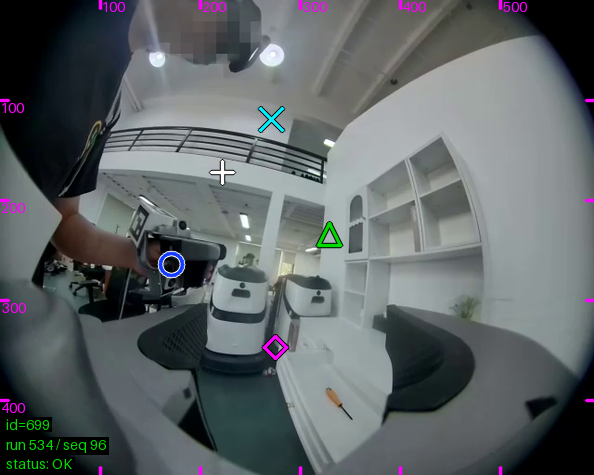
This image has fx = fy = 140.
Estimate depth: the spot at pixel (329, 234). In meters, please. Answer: 2.14
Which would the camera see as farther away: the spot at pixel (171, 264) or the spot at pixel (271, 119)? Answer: spot at pixel (271, 119)
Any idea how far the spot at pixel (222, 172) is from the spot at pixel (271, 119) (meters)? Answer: 2.23
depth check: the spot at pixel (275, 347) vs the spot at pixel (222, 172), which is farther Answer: spot at pixel (222, 172)
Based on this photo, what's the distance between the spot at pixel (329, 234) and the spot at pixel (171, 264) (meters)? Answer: 2.09
